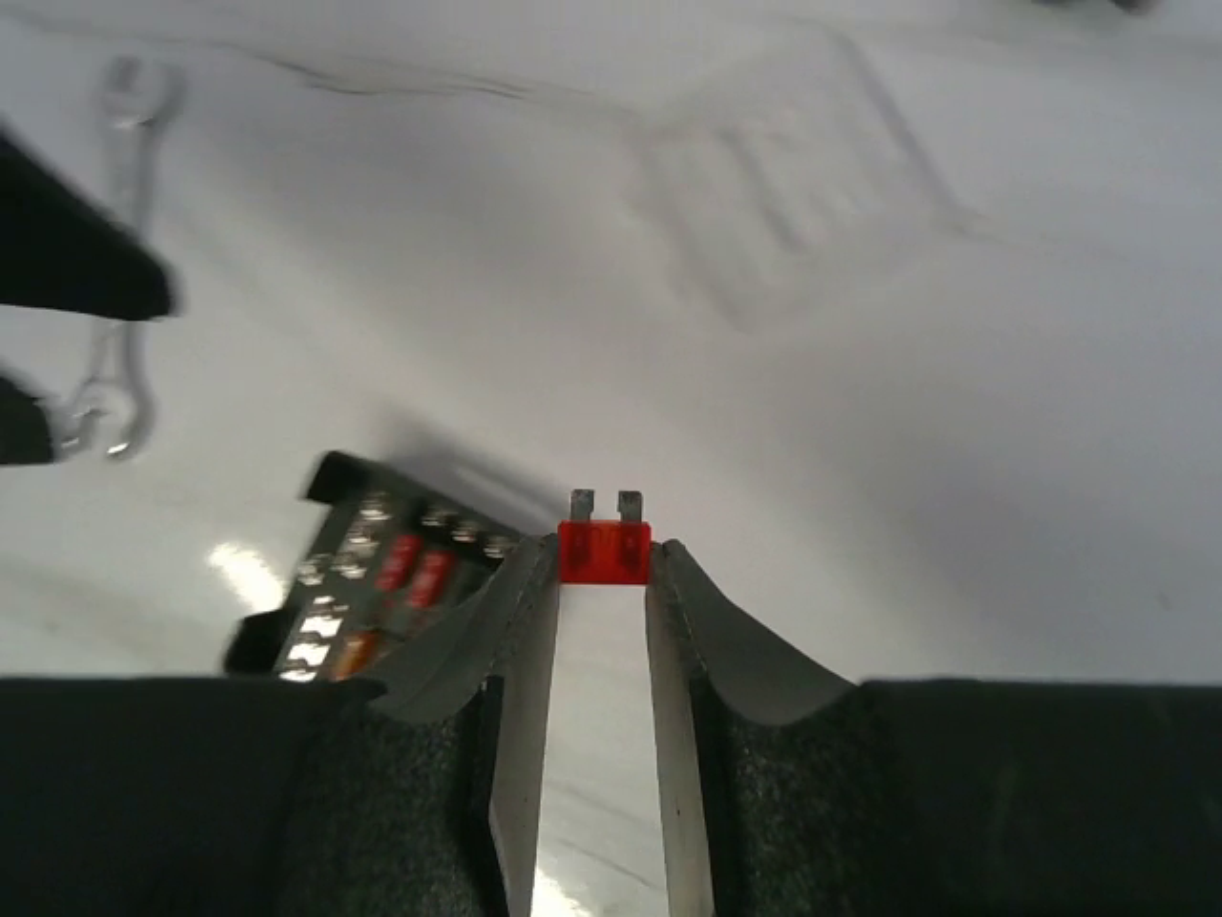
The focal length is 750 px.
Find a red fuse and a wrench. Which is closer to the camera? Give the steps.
Red fuse: pixel (600, 553), depth ≈ 14.4 cm
Wrench: pixel (138, 96), depth ≈ 32.0 cm
Compare the depths: 14.4 < 32.0
Answer: red fuse
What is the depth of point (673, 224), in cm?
27.9
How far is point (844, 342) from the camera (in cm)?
26.5
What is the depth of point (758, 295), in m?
0.271
